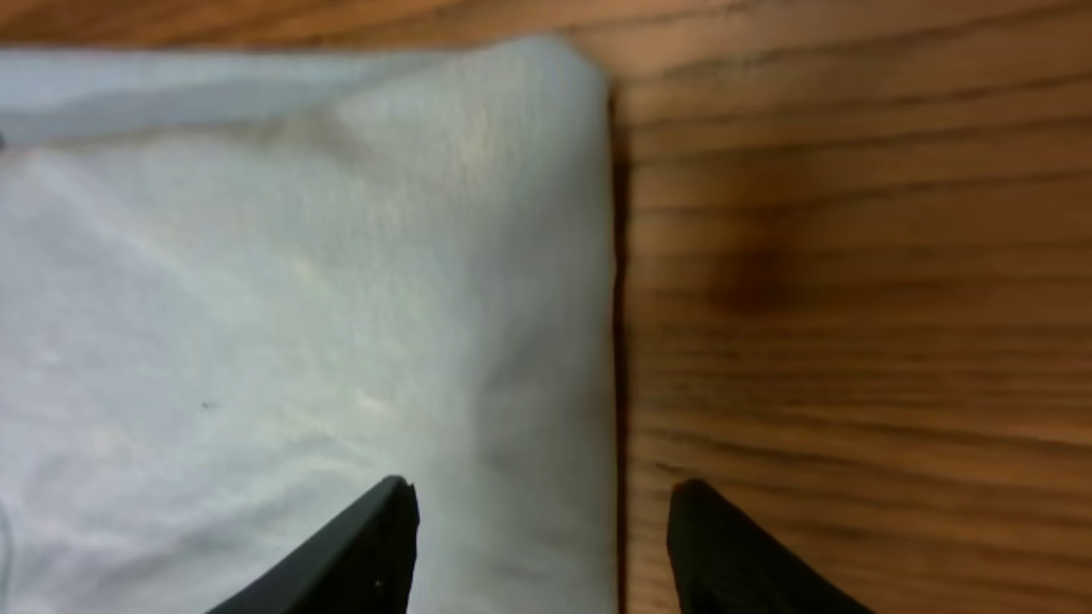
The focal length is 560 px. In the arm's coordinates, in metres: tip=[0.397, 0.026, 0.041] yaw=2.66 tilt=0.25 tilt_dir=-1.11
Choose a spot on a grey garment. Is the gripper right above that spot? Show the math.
Grey garment: at (304, 283)
Where the gripper would land: (581, 389)
Offset right in the picture ~ -0.076 m
Offset up in the picture ~ 0.024 m
Picture right, in the arm's axes = (cos(yaw), sin(yaw)) = (cos(2.66), sin(2.66)) = (-0.886, 0.463)
Picture up, in the arm's axes = (-sin(yaw), cos(yaw)) = (-0.463, -0.886)
Move = offset right * picture right + offset up * picture up = -0.076 * (-0.886, 0.463) + 0.024 * (-0.463, -0.886) = (0.056, -0.056) m
New position = tip + move = (0.397, 0.026) + (0.056, -0.056) = (0.453, -0.030) m
Length of the move = sqrt(0.056**2 + (-0.056)**2) = 0.079 m
Lined up (within 0.02 m)? 0.079 >= 0.02, so no
